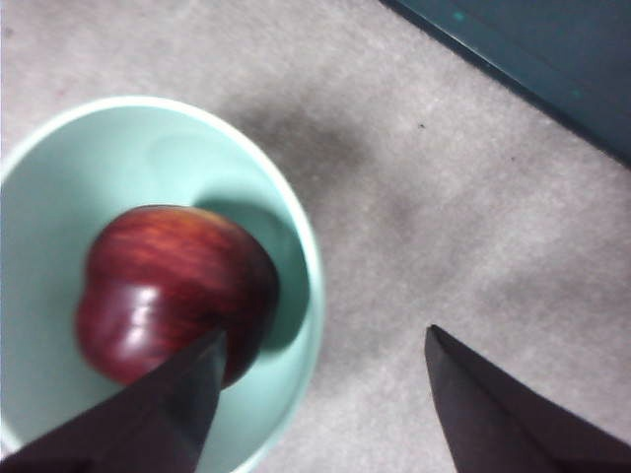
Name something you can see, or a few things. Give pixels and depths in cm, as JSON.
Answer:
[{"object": "plum", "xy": [173, 290], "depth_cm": 12.7}]

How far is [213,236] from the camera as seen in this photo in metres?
0.138

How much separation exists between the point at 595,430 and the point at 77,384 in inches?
6.57

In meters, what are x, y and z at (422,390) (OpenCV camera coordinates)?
(0.037, 0.058, 0.165)

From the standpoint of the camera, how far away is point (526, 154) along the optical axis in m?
0.158

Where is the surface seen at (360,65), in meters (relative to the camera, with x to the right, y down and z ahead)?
(0.014, -0.066, 0.173)

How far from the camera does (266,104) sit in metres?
0.181

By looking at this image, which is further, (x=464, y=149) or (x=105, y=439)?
(x=464, y=149)

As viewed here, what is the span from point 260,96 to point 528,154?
4.13 inches

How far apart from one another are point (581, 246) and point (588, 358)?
3.8cm

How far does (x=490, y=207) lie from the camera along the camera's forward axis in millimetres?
161

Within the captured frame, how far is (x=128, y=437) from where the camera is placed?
74 millimetres

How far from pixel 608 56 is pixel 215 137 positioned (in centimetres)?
13.4

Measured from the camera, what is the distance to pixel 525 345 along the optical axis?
15.7 centimetres

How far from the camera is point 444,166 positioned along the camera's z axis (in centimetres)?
16.5

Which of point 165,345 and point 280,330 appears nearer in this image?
point 165,345

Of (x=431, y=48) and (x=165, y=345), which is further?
(x=431, y=48)

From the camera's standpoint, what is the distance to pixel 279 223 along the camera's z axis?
169mm
